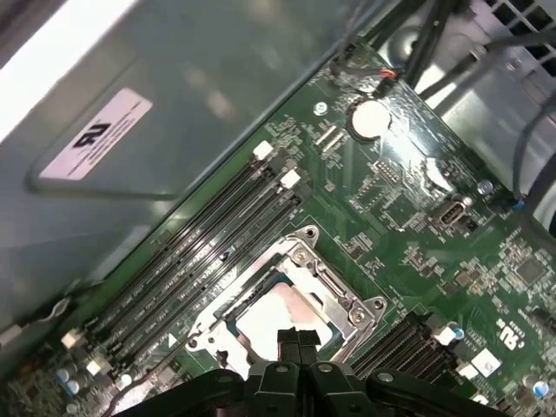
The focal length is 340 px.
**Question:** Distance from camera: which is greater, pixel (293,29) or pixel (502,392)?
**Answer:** pixel (502,392)

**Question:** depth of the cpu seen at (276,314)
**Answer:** 19.0 centimetres

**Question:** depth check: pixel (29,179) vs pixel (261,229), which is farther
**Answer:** pixel (261,229)

